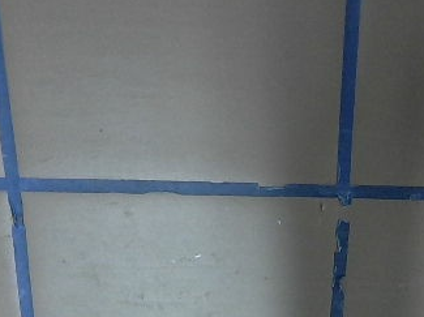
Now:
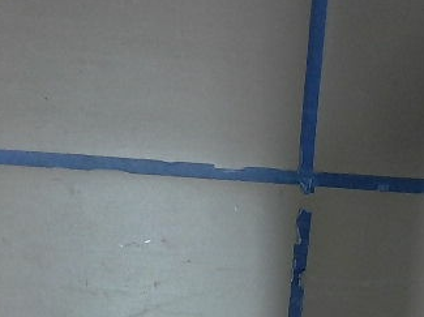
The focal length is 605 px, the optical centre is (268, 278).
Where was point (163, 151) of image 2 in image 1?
[211, 173]
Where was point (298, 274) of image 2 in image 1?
[338, 280]
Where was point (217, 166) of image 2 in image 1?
[261, 184]
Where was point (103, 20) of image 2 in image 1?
[153, 55]
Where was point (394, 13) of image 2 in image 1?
[421, 37]
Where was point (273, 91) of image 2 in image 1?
[311, 113]
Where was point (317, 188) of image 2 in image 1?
[354, 200]
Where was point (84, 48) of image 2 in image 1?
[135, 82]
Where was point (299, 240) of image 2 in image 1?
[339, 248]
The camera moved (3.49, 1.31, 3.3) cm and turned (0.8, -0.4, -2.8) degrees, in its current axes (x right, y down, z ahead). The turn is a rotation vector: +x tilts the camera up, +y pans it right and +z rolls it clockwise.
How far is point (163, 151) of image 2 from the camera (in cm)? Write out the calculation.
In image 1: (211, 173)
Lens distortion: small
With the camera's turn undone = (211, 173) rotated by (-0.8, 0.4, 2.8) degrees = (220, 179)
Parallax in x = 220 - 163 = 57 px
Pixels from centre = 220 - 268 = -48 px
Depth = (focal length * move right - pixels from centre * move ahead) / parallax = (605 * 3.49 - (-48) * 3.3) / 57 = (2111.45 - (-158.4)) / 57 = 2269.85 / 57 = 39.8 cm
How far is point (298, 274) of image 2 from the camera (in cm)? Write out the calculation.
In image 1: (338, 280)
Lens distortion: small
With the camera's turn undone = (338, 280) rotated by (-0.8, 0.4, 2.8) degrees = (342, 292)
Parallax in x = 342 - 298 = 44 px
Pixels from centre = 342 - 268 = 74 px
Depth = (focal length * move right - pixels from centre * move ahead) / parallax = (605 * 3.49 - 74 * 3.3) / 44 = (2111.45 - 244.2) / 44 = 1867.25 / 44 = 42.4 cm
